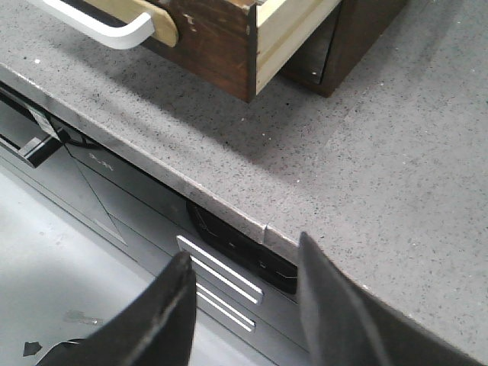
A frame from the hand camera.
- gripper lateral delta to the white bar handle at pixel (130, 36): 7.8 centimeters to the left
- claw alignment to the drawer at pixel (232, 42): 1.0 centimeters to the left, then 6.5 centimeters up
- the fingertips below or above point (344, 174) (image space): below
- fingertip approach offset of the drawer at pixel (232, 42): 15.2 centimeters
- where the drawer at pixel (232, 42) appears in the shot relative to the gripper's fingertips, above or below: above
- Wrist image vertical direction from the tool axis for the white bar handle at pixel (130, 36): up
